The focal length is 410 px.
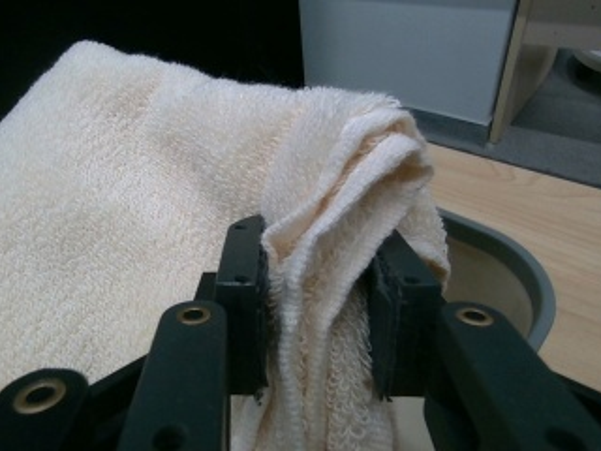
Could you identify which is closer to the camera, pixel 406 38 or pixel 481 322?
pixel 481 322

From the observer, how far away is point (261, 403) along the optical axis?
0.084 metres

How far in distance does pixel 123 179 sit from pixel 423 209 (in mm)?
96

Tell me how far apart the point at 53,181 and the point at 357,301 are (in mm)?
115

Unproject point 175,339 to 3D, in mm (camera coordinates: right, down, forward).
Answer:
(-19, 18, 62)

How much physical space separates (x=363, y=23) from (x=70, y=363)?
1381 millimetres

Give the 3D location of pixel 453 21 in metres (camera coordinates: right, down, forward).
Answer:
(0.429, -0.574, 1.172)

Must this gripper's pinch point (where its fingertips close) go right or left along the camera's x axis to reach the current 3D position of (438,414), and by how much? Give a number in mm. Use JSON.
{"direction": "right", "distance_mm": 22}

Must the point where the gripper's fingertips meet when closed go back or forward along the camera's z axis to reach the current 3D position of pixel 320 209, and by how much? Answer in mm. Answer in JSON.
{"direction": "back", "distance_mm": 27}

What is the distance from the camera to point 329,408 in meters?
0.084

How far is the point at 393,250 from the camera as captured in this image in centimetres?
8.5

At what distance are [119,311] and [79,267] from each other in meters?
0.022

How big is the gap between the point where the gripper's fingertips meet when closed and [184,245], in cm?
3.6

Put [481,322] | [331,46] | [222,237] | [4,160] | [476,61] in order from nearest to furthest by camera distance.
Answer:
1. [481,322]
2. [222,237]
3. [4,160]
4. [476,61]
5. [331,46]

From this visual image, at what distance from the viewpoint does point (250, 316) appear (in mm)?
75

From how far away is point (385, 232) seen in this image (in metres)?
0.087

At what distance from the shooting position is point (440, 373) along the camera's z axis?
2.83 inches

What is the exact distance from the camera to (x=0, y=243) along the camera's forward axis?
0.426 ft

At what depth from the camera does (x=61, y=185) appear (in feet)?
0.451

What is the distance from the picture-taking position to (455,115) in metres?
1.353

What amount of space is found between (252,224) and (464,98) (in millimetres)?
1371

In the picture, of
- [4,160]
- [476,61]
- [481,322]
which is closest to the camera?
[481,322]

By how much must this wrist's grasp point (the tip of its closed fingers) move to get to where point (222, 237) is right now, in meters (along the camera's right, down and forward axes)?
(-0.023, -0.003, 0.002)

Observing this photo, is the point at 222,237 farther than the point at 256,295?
Yes

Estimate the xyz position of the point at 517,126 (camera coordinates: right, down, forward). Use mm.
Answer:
(722, -330, 1407)

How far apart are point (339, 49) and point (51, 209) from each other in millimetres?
1398

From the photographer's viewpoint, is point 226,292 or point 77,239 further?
point 77,239
